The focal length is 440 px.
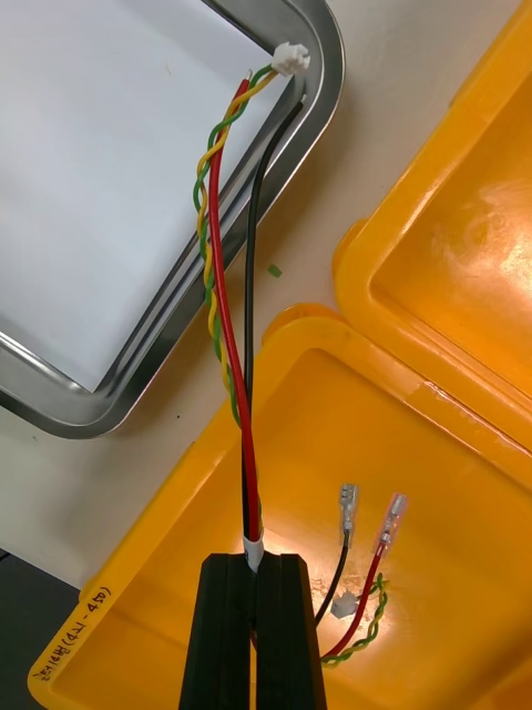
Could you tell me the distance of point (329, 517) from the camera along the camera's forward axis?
299mm

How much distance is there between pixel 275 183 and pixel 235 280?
0.205 ft

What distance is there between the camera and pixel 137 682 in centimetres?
30.5

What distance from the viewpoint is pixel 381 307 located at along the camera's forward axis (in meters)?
0.188

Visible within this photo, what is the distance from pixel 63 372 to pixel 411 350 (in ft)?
0.668

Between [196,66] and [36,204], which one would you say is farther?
[36,204]

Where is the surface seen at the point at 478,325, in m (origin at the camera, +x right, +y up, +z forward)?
(0.130, 0.017, 0.255)

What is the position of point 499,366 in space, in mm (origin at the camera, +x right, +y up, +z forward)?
(146, -7, 262)

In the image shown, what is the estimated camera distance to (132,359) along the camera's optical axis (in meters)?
0.255

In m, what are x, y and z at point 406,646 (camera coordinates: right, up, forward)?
(0.116, -0.225, 0.334)

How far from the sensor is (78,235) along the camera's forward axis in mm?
245

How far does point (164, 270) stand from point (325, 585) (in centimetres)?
24.9

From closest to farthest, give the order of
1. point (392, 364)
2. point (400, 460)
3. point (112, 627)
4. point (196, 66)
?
point (392, 364)
point (196, 66)
point (400, 460)
point (112, 627)

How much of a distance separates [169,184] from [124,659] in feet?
1.054

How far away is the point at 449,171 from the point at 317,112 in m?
0.068

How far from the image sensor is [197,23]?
211 mm

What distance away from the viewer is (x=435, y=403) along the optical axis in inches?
7.89

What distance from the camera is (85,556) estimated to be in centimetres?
32.1

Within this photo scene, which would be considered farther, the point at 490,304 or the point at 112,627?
the point at 112,627

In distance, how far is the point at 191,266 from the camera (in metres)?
0.242

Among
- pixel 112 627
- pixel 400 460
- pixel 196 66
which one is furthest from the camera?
pixel 112 627

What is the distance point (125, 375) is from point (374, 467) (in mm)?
168
